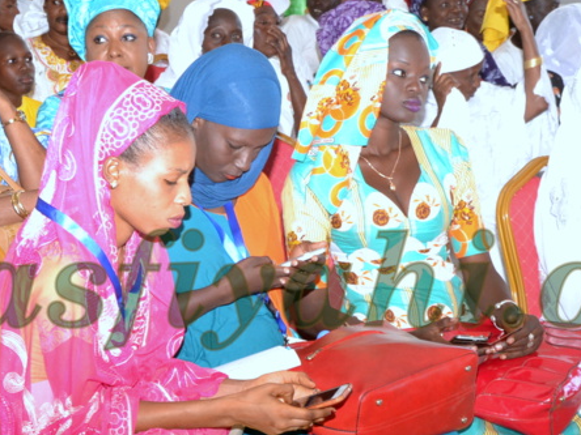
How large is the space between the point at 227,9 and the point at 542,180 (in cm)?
216

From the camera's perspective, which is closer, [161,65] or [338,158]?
[338,158]

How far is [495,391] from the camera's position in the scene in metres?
2.66

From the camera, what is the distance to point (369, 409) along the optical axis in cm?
226

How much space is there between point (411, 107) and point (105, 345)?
45.7 inches

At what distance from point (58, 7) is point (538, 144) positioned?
2252 millimetres

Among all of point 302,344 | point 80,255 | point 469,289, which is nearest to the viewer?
point 80,255

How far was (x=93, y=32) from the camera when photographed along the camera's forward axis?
376 centimetres

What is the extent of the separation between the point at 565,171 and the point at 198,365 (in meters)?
1.24

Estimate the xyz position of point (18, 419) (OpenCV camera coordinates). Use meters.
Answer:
(-0.44, 0.33, 1.99)

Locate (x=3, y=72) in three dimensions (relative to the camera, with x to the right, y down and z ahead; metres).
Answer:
(-1.01, -0.51, 4.26)

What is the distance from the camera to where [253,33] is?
17.4 feet

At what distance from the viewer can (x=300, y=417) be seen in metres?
2.09

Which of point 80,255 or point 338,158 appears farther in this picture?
point 338,158

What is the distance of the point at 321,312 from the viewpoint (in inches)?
113

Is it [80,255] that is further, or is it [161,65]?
[161,65]

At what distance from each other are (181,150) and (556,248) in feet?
4.78

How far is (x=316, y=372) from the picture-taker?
7.69 feet

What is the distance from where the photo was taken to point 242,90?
2.68 metres

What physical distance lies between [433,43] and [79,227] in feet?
4.70

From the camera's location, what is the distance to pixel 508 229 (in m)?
3.17

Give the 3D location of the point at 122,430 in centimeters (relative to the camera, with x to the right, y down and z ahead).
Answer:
(-28, 35, 203)

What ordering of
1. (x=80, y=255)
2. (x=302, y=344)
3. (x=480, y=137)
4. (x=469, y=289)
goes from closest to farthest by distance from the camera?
(x=80, y=255) < (x=302, y=344) < (x=469, y=289) < (x=480, y=137)
